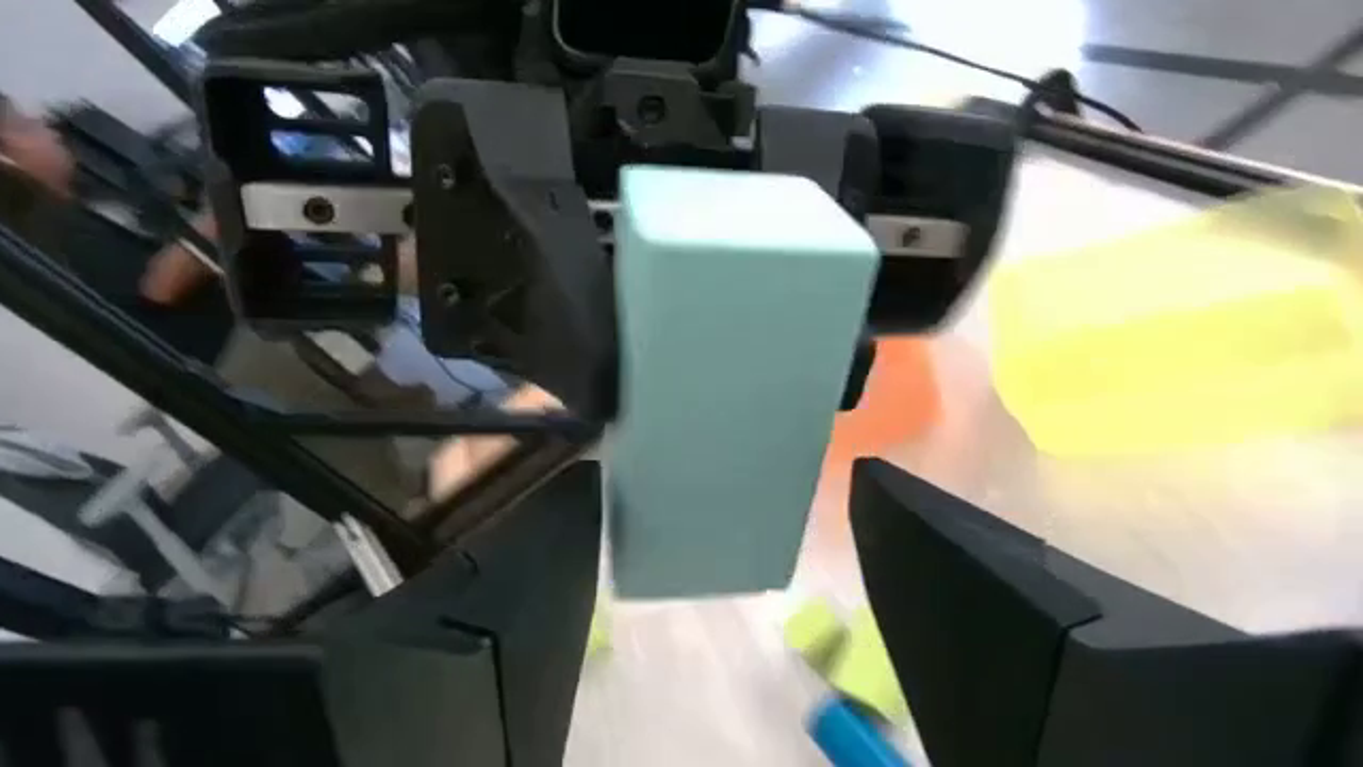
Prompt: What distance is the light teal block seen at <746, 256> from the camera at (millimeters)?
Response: 87 millimeters.

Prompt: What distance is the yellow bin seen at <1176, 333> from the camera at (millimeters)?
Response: 440 millimeters.

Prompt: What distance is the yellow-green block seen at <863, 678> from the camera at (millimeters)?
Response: 377 millimeters.

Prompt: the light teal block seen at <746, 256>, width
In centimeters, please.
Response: 3.1 centimeters.

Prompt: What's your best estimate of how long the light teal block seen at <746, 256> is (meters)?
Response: 0.070 meters.

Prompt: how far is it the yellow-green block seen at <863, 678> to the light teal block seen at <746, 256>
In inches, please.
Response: 13.9 inches.

